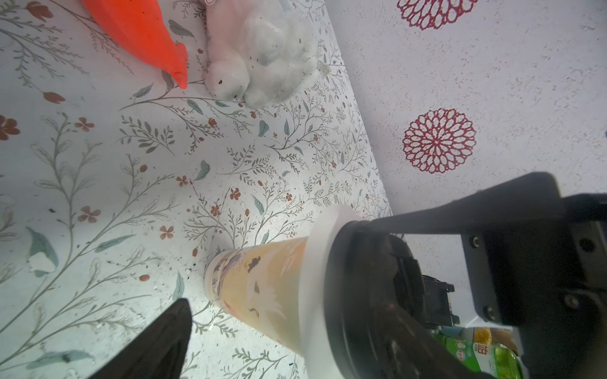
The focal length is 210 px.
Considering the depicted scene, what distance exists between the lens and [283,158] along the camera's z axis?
1.241 ft

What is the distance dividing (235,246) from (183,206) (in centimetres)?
7.9

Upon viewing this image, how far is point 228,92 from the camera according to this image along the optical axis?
0.886 feet

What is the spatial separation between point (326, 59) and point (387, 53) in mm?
194

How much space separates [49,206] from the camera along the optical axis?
0.17 m

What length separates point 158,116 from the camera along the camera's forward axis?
24.0 centimetres

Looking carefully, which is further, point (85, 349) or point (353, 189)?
point (353, 189)

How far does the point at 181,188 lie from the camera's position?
241 millimetres

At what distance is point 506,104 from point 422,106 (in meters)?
0.17

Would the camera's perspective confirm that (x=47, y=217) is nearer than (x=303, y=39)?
Yes

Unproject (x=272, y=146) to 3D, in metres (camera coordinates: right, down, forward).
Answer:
(-0.028, -0.066, 0.362)

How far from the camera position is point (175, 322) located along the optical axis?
0.08 metres

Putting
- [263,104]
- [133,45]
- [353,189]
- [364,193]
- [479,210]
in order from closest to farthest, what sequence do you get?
[479,210], [133,45], [263,104], [353,189], [364,193]

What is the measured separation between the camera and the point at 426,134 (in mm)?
620

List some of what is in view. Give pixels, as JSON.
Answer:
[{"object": "black round lid", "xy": [361, 295]}, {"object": "leak-proof paper", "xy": [317, 262]}, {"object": "milk tea cup", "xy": [256, 288]}]

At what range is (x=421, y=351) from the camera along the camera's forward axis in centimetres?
6.5

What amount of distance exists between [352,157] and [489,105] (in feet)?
1.13

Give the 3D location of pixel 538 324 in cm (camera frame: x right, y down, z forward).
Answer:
(12.8, 6.5, 10.8)
